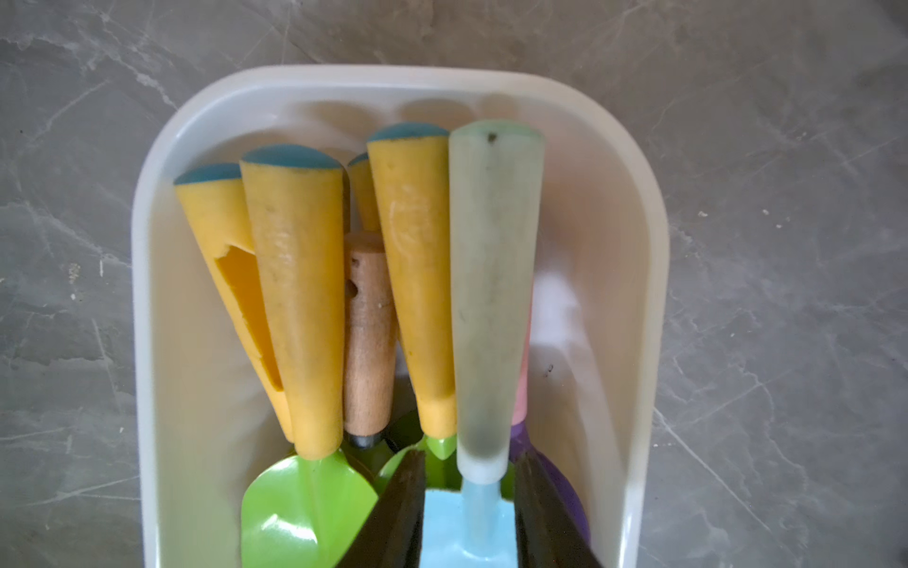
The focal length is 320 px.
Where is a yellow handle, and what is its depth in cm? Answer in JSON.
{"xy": [291, 178], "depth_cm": 8.4}
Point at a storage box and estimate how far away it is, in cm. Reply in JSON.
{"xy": [209, 432], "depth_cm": 12.6}
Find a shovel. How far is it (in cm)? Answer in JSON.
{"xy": [310, 500], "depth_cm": 13.4}
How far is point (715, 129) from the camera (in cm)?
15.0
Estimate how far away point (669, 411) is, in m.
0.16
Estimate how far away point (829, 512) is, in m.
0.16
